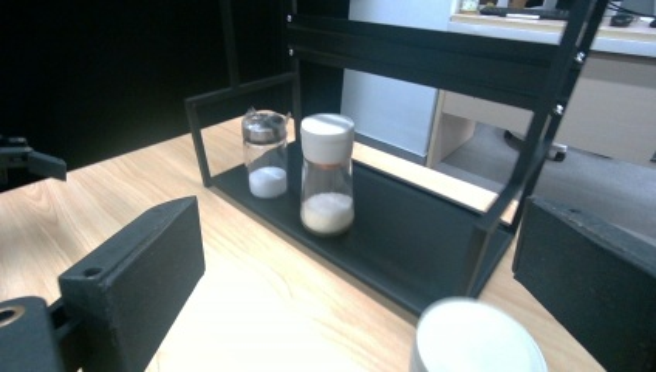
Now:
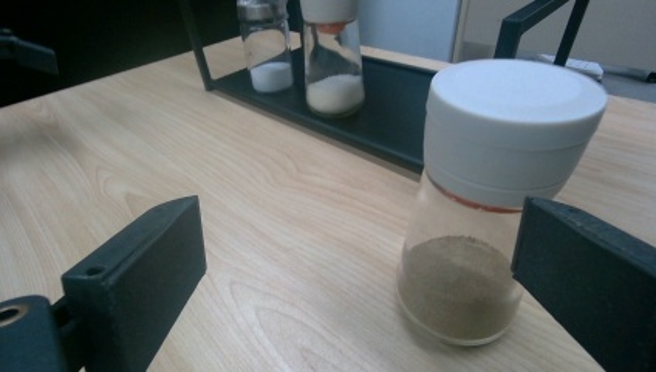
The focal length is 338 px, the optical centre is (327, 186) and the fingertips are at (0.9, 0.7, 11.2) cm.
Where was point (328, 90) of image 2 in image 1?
[322, 214]
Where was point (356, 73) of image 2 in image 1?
[348, 201]
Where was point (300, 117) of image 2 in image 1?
[294, 233]
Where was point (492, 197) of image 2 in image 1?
out of view
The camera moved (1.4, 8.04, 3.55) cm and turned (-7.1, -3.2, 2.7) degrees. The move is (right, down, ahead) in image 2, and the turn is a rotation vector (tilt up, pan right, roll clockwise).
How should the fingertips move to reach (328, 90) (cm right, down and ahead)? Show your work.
In image 1: (322, 214)
Lens distortion: small
With the camera's turn undone = (322, 214) rotated by (7.1, 3.2, -2.7) degrees = (341, 172)
Disparity in y = 172 - 90 = 82 px
Pixels from centre = 172 - 186 = -14 px
Depth = (focal length * move down - pixels from centre * move ahead) / disparity = (338 * 8.04 - (-14) * 3.55) / 82 = (2717.52 - (-49.7)) / 82 = 2767.22 / 82 = 33.7 cm
Right of the camera = (x - centre x) * depth / focal length = (328 - 327) * 33.7 / 338 = 0.1 cm
Down from the camera = (y - centre y) * depth / focal length = (90 - 186) * 33.7 / 338 = -9.6 cm
From the fingertips = (right, down, depth) - fingertips = (0.1, -9.6, 33.7) - (0.9, 0.7, 11.2) = (-0.8, -10.3, 22.5) cm
Between the fingers? no
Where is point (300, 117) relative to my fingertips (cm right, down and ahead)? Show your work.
In image 1: (294, 233)
Lens distortion: small
With the camera's turn undone = (294, 233) rotated by (7.1, 3.2, -2.7) degrees = (314, 192)
Disparity in y = 192 - 117 = 75 px
Pixels from centre = 192 - 186 = 6 px
Depth = (focal length * move down - pixels from centre * move ahead) / disparity = (338 * 8.04 - 6 * 3.55) / 75 = (2717.52 - 21.3) / 75 = 2696.22 / 75 = 35.9 cm
Right of the camera = (x - centre x) * depth / focal length = (300 - 327) * 35.9 / 338 = -2.9 cm
Down from the camera = (y - centre y) * depth / focal length = (117 - 186) * 35.9 / 338 = -7.3 cm
From the fingertips = (right, down, depth) - fingertips = (-2.9, -7.3, 35.9) - (0.9, 0.7, 11.2) = (-3.8, -8.0, 24.7) cm
Between the fingers? no
